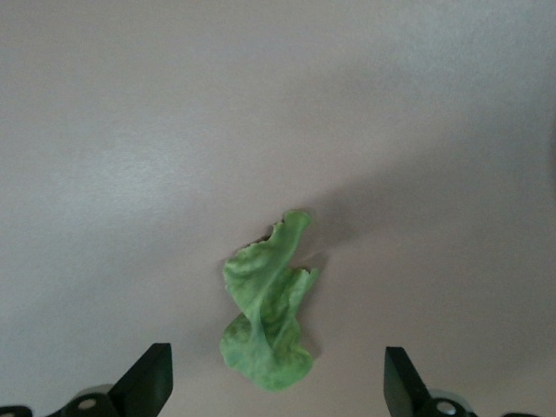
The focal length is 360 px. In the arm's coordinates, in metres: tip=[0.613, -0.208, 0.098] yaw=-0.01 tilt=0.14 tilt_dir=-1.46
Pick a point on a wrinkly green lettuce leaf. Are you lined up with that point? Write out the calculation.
Wrinkly green lettuce leaf: pixel (259, 344)
Spot straight below the gripper: (283, 298)
Gap right in the image: about -0.015 m
Gap up in the image: about -0.025 m
Image right, in the arm's axes = (cos(yaw), sin(yaw)) = (cos(-0.01), sin(-0.01)) = (1.000, -0.010)
Image up, in the arm's axes = (-sin(yaw), cos(yaw)) = (0.010, 1.000)
Move = gap right * image right + gap up * image up = -0.015 * (1.000, -0.010) + (-0.025) * (0.010, 1.000) = (-0.015, -0.025) m
Goal = tip + move = (0.613, -0.208) + (-0.015, -0.025) = (0.598, -0.233) m
Length of the move = sqrt((-0.015)^2 + (-0.025)^2) = 0.029 m
Lined up (within 0.02 m)? 0.029 >= 0.02, so no
